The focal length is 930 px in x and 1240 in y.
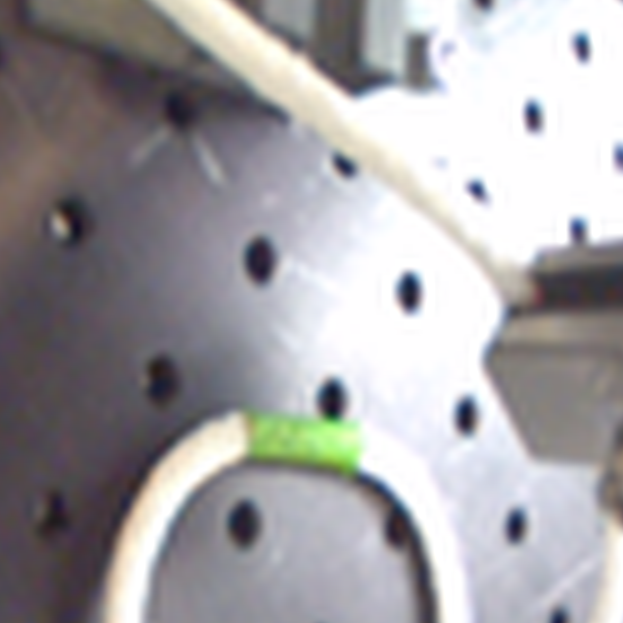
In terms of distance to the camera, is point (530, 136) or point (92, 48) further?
point (530, 136)

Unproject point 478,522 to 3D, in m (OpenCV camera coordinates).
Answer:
(0.035, 0.033, 0.187)

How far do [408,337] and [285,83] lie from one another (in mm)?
63

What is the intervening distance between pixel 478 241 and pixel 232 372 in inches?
1.84

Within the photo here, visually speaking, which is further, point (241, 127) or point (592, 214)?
point (592, 214)

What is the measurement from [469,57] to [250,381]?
0.239ft

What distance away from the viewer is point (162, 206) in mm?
148

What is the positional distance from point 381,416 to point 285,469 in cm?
2.2

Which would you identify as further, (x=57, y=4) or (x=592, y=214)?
(x=592, y=214)

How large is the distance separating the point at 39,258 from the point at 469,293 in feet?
0.294

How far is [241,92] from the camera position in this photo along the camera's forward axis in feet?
0.506

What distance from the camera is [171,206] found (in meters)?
0.149

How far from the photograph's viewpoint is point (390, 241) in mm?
175

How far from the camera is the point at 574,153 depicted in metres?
0.208

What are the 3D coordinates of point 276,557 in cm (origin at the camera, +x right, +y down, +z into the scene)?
(-0.6, 3.2, 15.9)

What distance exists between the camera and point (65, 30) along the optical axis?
136 millimetres

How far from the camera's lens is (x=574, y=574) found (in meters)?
0.206

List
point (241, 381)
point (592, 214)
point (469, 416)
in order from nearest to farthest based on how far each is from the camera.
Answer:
point (241, 381)
point (469, 416)
point (592, 214)

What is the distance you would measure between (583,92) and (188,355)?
0.113 meters

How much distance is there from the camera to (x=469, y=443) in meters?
0.186

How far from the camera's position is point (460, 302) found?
186 millimetres

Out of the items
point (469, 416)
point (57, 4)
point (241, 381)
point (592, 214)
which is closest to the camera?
point (57, 4)

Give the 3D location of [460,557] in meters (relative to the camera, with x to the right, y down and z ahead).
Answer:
(0.030, 0.038, 0.185)
